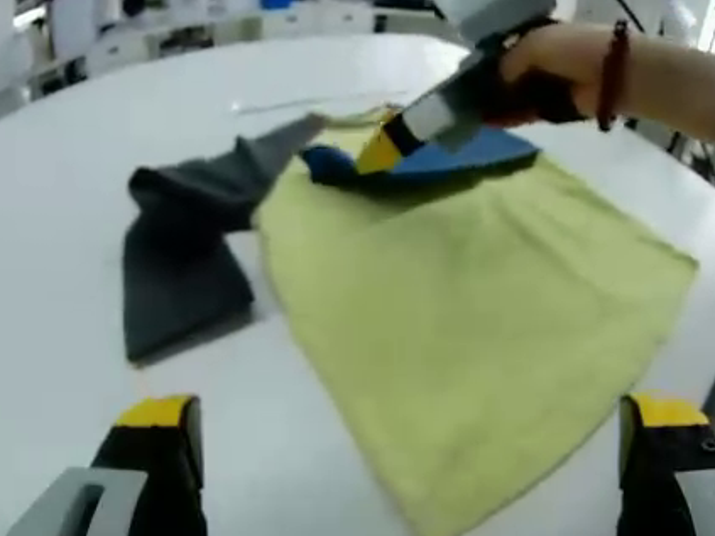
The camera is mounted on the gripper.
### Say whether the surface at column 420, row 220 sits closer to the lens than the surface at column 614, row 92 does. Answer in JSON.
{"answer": false}

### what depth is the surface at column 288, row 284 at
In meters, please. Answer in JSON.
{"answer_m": 0.227}

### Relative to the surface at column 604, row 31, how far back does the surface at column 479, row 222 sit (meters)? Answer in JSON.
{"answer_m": 0.154}

